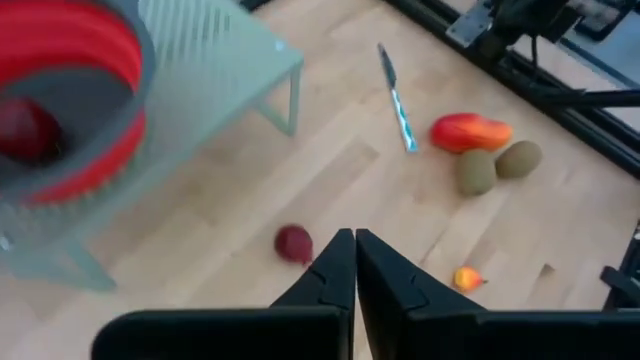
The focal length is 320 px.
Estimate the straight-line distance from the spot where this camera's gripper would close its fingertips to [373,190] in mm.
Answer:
371

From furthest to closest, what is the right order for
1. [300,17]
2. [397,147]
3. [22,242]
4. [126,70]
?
[300,17] > [397,147] > [126,70] > [22,242]

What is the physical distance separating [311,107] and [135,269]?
1.095ft

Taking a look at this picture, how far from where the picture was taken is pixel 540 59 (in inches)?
24.74

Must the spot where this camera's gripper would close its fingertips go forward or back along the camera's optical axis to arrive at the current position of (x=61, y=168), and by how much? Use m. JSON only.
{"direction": "forward", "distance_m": 0.080}

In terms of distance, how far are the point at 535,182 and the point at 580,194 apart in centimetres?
8.0

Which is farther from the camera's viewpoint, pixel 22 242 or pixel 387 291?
pixel 22 242

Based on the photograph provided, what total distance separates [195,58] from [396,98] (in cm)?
33.0

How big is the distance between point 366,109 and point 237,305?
0.350 meters

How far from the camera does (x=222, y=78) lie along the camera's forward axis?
32.9 centimetres

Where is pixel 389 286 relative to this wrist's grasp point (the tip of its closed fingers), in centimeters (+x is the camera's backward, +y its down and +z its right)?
(4.3, 0.2, 0.4)

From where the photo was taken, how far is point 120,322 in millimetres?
35

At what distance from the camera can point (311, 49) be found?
56.6 cm

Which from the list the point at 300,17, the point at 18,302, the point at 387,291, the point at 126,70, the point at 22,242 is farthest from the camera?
the point at 300,17

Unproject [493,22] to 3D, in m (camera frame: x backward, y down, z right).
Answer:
(-0.565, -0.283, 0.301)

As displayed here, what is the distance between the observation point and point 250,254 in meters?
0.416

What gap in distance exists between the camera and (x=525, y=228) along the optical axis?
1.591 ft

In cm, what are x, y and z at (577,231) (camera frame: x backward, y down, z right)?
(-49.5, 7.5, 39.5)

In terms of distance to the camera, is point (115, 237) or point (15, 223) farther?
point (115, 237)

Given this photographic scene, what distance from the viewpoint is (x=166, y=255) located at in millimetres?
402

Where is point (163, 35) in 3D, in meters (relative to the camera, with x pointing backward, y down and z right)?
(-0.342, -0.158, -0.170)

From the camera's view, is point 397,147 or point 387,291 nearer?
point 387,291

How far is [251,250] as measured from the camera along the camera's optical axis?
0.418m

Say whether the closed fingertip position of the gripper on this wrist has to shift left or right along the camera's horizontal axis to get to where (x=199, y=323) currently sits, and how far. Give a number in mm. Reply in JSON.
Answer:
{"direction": "left", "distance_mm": 24}

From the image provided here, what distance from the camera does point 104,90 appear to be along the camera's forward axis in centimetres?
29.3

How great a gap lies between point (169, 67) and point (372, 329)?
33.7 cm

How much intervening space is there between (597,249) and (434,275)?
27.4 centimetres
